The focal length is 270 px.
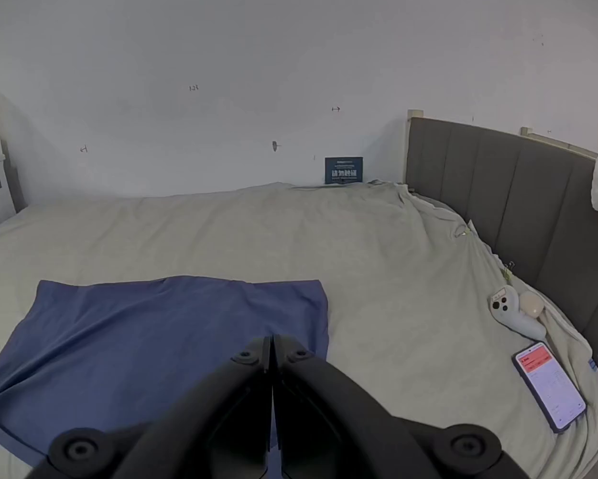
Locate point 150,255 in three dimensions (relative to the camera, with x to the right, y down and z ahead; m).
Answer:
(-0.383, 0.047, 0.637)

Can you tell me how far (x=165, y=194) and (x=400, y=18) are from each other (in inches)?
54.98

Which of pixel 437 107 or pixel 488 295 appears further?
pixel 437 107

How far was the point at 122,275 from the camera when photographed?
0.553 metres

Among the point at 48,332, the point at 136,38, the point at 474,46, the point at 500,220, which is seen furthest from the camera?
the point at 474,46

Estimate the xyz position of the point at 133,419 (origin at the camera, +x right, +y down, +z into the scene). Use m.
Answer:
(-0.214, 0.249, 0.269)

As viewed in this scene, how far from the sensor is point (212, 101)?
1026 millimetres

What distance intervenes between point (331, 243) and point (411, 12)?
114.5cm

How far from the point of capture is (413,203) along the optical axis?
876mm

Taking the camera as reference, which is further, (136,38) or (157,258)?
(136,38)

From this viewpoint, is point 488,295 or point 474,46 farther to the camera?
point 474,46

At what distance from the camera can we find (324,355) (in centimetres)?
39.1

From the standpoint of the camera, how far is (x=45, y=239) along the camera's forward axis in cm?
68.8

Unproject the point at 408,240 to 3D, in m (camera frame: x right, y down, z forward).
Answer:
(0.285, 0.007, 0.671)

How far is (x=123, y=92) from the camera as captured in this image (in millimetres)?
945

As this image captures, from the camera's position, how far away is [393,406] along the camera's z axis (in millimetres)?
312

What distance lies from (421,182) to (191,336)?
93.8 cm

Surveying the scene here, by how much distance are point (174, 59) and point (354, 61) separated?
788 millimetres

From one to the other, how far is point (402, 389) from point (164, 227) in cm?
77.8

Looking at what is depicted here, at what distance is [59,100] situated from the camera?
2.936ft

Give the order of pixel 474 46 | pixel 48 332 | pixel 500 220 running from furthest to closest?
pixel 474 46
pixel 500 220
pixel 48 332

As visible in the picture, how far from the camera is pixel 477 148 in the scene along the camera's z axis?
626mm

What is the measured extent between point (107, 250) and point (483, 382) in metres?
0.907
